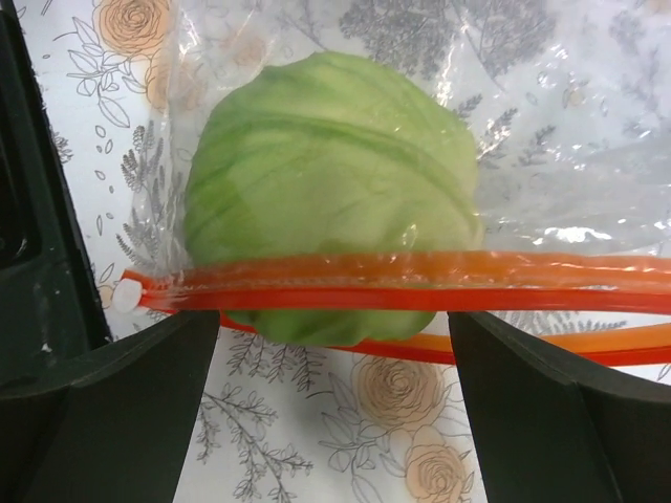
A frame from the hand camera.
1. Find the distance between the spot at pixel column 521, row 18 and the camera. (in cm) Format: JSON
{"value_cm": 20.0}
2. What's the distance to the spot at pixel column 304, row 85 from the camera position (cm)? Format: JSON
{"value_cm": 12.7}
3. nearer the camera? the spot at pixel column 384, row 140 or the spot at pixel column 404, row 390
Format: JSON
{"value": "spot at pixel column 384, row 140"}
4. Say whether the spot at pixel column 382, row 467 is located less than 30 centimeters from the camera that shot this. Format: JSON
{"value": true}
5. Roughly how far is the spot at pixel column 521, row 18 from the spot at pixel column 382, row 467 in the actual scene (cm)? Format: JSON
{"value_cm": 22.1}
